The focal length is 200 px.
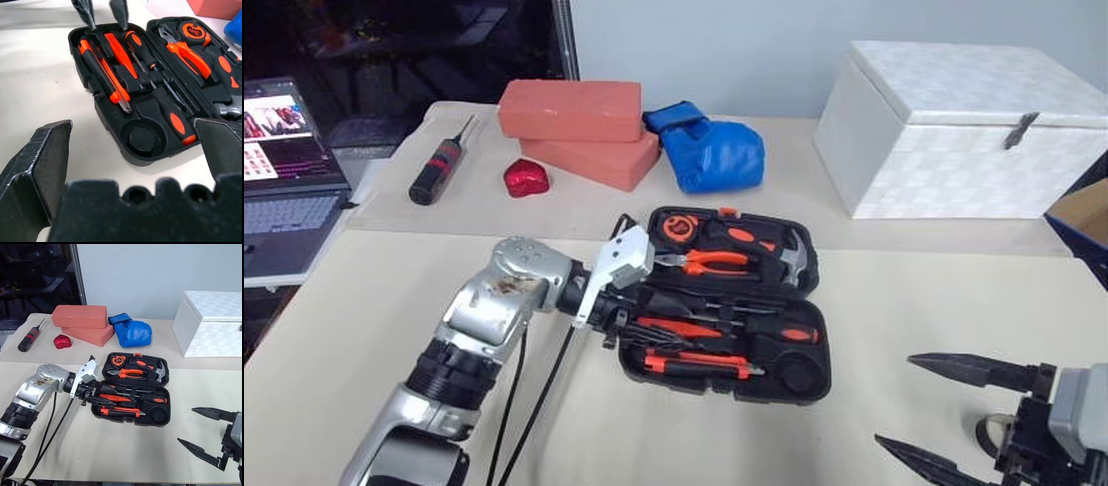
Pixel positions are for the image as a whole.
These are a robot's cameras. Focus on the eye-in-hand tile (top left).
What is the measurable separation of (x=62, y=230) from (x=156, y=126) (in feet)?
0.719

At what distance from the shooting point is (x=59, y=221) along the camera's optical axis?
0.051m

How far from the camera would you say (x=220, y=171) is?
0.273 ft

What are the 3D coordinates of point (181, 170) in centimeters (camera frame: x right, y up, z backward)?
(7.7, -6.2, -25.3)

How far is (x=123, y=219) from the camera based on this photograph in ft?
0.164

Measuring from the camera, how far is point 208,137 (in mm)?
92

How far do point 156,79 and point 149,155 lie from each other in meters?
0.123

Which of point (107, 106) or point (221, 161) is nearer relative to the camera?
point (221, 161)

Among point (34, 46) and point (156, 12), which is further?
point (156, 12)

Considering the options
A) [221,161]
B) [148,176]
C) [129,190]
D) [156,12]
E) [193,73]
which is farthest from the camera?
[156,12]

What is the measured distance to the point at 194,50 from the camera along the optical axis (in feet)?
1.165

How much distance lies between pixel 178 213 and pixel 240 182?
23 millimetres

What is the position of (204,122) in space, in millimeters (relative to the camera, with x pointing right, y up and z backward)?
(40, -1, -95)

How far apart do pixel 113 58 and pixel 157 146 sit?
0.158m

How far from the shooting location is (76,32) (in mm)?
319

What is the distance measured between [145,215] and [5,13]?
416 mm

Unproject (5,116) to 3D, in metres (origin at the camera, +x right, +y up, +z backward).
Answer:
(-0.142, 0.006, -0.242)

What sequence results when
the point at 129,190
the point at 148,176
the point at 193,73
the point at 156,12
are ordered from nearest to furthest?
the point at 129,190 → the point at 148,176 → the point at 193,73 → the point at 156,12

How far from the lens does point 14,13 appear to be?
1.140 ft

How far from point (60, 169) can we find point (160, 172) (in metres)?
0.184

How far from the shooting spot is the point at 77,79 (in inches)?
11.85

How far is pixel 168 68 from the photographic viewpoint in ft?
1.038
